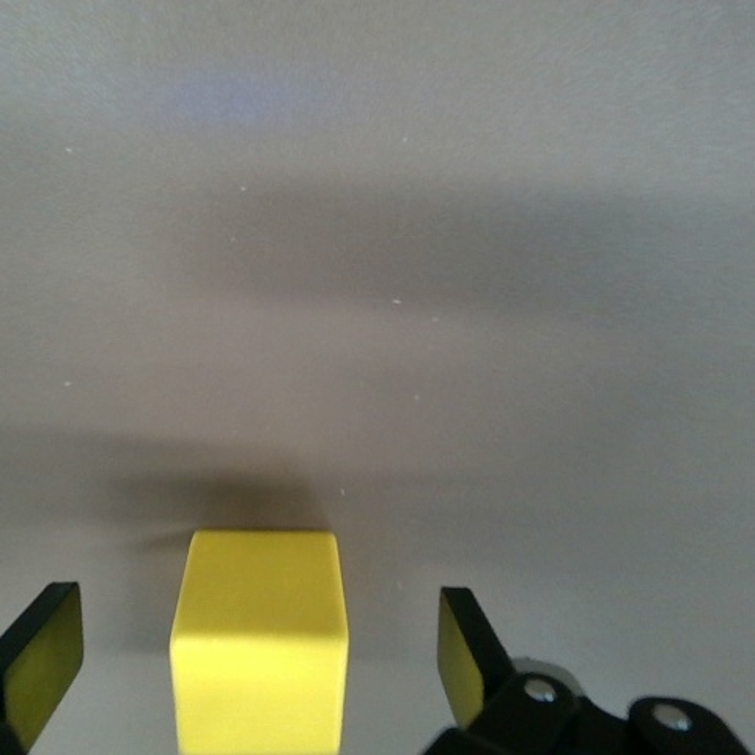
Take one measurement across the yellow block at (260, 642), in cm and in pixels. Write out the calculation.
True size ≈ 4.9 cm
Endpoints: (170, 642), (348, 642)
Size in the image = 348 - 170 = 178 px
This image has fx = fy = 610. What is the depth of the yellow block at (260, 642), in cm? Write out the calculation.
Depth = focal length × true size / size in the image = 610 × 4.9 / 178 = 16.8 cm
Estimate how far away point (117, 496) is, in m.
0.203
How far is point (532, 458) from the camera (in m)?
0.203
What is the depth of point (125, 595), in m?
0.220
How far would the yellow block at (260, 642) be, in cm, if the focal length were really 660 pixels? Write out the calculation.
Depth = focal length × true size / size in the image = 660 × 4.9 / 178 = 18.2 cm
